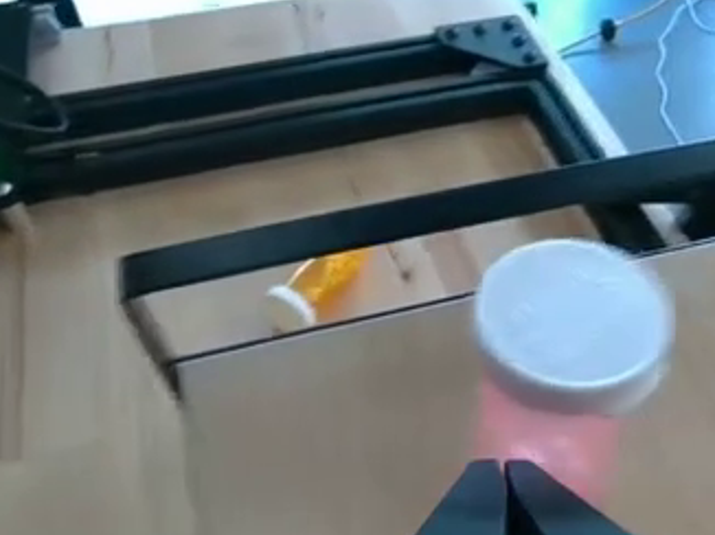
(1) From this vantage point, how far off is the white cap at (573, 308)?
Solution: 0.098 m
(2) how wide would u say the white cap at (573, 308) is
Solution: 0.027 m
